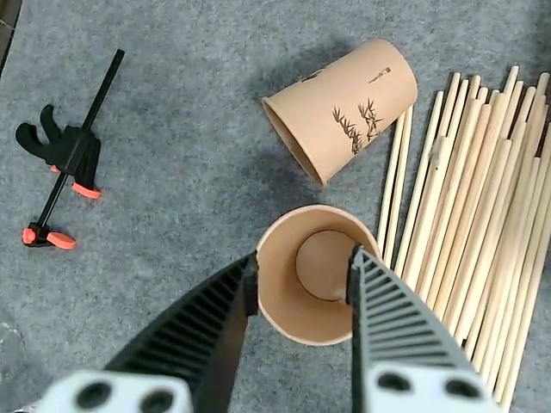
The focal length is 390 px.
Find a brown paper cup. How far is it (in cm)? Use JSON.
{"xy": [328, 115], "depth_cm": 24.1}
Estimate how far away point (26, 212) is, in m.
0.360
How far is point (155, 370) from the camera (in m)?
0.083
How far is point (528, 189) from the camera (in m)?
0.264
